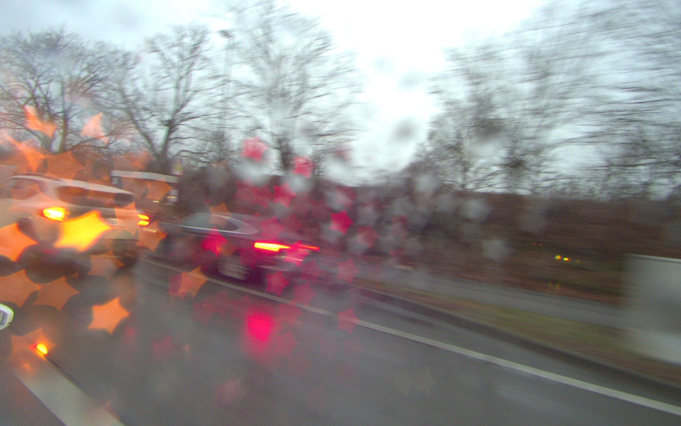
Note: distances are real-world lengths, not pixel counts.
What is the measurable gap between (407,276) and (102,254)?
7.18m

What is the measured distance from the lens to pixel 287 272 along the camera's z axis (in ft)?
24.9

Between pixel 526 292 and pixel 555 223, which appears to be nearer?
pixel 526 292

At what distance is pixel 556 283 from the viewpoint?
997 cm

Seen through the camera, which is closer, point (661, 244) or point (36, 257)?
point (36, 257)

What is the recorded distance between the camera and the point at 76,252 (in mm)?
5432

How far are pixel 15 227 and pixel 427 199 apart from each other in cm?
1175

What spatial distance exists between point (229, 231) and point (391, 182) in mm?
8727

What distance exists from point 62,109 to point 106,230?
22824 mm

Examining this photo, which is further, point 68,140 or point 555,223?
point 68,140

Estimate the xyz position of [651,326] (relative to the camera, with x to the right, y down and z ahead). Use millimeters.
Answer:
(4374, 1420, 4953)

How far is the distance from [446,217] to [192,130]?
14.9 meters

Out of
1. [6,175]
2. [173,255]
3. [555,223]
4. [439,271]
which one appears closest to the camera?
[173,255]

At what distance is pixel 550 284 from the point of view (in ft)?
32.6

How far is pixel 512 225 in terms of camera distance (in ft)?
40.8

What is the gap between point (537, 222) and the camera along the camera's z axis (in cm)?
1176

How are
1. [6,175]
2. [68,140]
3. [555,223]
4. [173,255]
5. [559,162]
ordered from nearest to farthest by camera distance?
1. [173,255]
2. [559,162]
3. [555,223]
4. [68,140]
5. [6,175]

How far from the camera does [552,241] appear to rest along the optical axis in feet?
37.2

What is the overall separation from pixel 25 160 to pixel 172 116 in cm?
2640

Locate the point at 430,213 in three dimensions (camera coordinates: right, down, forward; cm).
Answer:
(370, -34, 1459)

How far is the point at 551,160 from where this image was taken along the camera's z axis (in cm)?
1209

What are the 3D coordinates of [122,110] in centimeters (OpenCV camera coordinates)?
(-1310, -645, 2093)

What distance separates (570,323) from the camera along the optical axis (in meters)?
6.50
